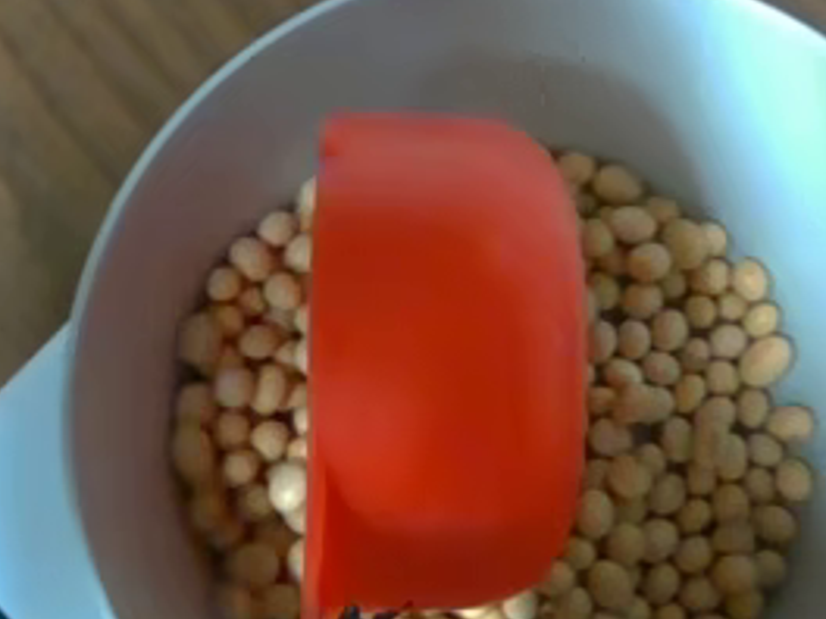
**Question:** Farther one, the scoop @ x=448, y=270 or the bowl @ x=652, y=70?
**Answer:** bowl

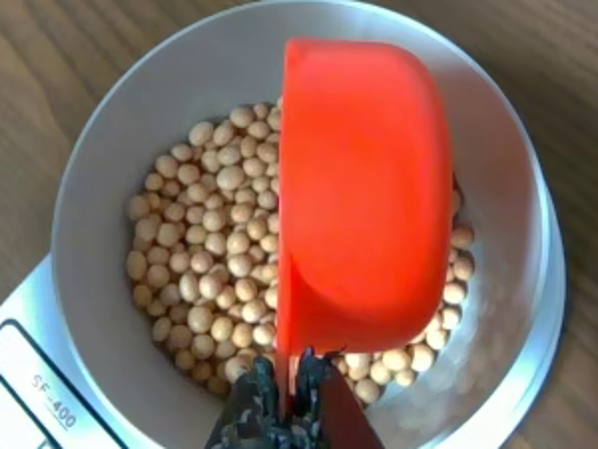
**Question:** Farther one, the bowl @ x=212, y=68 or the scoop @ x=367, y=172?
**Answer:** bowl

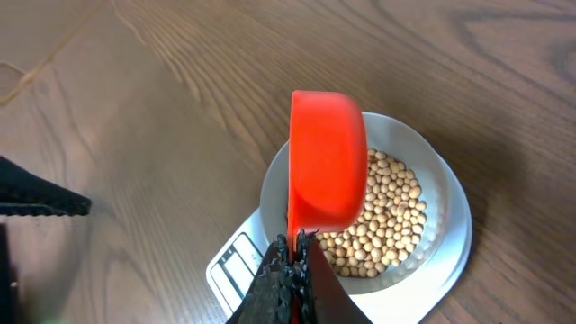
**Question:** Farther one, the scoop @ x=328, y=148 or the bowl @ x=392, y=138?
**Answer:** bowl

